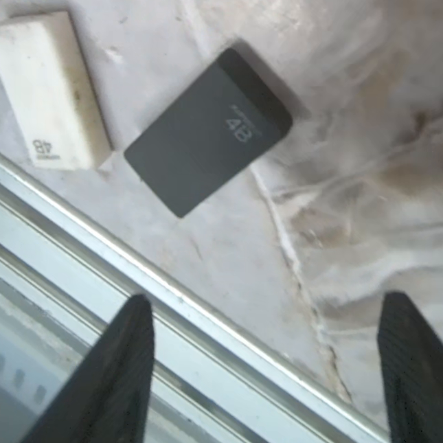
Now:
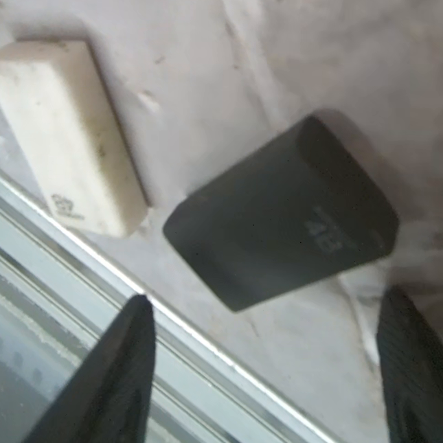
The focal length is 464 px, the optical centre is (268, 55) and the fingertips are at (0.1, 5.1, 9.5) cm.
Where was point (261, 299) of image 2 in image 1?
[197, 203]
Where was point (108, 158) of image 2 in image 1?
[81, 101]
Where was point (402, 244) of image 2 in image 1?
[297, 140]
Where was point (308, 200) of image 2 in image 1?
[228, 102]
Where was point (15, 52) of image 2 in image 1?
[11, 22]
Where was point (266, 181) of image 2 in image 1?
[199, 93]
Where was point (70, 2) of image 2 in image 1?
out of view
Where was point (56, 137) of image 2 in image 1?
[41, 85]
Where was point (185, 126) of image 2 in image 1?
[141, 71]
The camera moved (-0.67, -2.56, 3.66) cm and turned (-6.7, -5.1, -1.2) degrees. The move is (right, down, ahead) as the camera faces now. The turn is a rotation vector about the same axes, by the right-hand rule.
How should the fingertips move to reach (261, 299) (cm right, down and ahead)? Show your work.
In image 1: (197, 203)
Lens distortion: small
Corrected for the turn = (197, 203) rotated by (6.7, 5.1, 1.2) degrees = (238, 143)
Parallax in y = 143 - 299 = -156 px
Pixels from centre = 143 - 55 = 88 px
Depth = (focal length * move down - pixels from centre * move ahead) / parallax = (464 * (-2.56) - 88 * 3.66) / (-156) = (-1187.84 - 322.08) / (-156) = -1509.92 / (-156) = 9.7 cm
Right of the camera ~ -0.1 cm
Down from the camera ~ 4.7 cm
Offset = (right, down, depth) - fingertips = (-0.1, 4.7, 9.7) - (0.1, 5.1, 9.5) = (-0.2, -0.4, 0.2) cm
Is that point where the fingertips would close? yes
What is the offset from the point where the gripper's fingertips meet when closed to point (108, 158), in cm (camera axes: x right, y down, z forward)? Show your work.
In image 1: (81, 101)
Lens distortion: small
Corrected for the turn = (81, 101) rotated by (6.7, 5.1, 1.2) degrees = (128, 43)
Parallax in y = 43 - 158 = -115 px
Pixels from centre = 43 - 55 = -12 px
Depth = (focal length * move down - pixels from centre * move ahead) / parallax = (464 * (-2.56) - (-12) * 3.66) / (-115) = (-1187.84 - (-43.92)) / (-115) = -1143.92 / (-115) = 9.9 cm
Right of the camera = (x - centre x) * depth / focal length = (108 - 268) * 9.9 / 464 = -3.4 cm
Down from the camera = (y - centre y) * depth / focal length = (158 - 55) * 9.9 / 464 = 2.2 cm
Offset = (right, down, depth) - fingertips = (-3.4, 2.2, 9.9) - (0.1, 5.1, 9.5) = (-3.5, -2.9, 0.4) cm
Is that point where the fingertips would close? no
